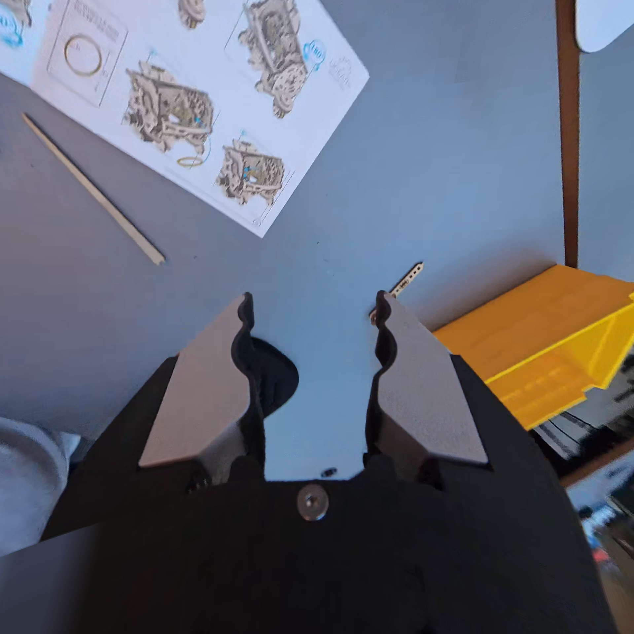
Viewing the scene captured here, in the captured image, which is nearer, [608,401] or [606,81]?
[606,81]

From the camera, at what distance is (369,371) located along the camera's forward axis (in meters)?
0.38

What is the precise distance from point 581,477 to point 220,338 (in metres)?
1.59

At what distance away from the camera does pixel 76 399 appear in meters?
0.26

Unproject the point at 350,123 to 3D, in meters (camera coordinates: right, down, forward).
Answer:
(0.026, -0.148, 0.203)

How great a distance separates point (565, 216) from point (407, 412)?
40.7cm

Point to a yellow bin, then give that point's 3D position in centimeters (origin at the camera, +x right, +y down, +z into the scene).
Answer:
(531,336), at (24.6, 2.2, 30.5)

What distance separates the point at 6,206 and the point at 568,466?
5.781ft

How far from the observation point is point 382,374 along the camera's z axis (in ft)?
0.27

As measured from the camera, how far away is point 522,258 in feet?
1.14

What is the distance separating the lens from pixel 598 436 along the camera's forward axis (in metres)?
1.28

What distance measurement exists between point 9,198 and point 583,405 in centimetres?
500.1

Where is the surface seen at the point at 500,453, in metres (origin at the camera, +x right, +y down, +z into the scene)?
(0.043, 0.032, 0.062)

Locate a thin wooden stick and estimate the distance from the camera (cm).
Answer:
[92,192], 17.8 cm

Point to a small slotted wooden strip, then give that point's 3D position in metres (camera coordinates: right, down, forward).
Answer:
(408, 279), at (0.104, -0.042, 0.304)

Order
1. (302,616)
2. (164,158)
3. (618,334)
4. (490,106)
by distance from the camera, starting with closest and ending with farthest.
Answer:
(302,616), (164,158), (490,106), (618,334)

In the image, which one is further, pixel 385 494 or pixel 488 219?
pixel 488 219

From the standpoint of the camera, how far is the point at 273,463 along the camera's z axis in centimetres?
44.4

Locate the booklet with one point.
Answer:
(205, 103)

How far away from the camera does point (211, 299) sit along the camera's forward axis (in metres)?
0.25

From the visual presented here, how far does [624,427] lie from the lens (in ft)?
13.08
